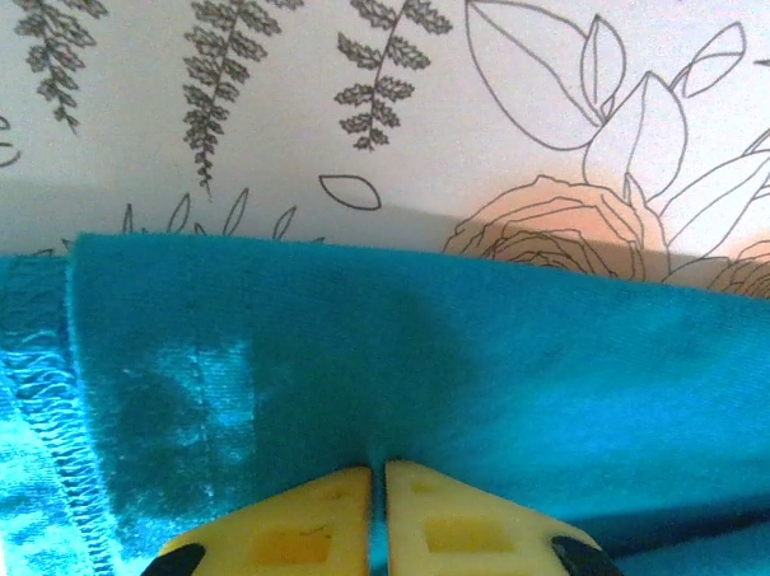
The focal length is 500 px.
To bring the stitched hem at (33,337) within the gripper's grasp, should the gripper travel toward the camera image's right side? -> No
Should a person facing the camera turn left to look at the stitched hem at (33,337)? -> No
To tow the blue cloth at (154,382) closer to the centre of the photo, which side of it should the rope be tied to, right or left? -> Right
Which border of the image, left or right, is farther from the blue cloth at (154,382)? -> Right
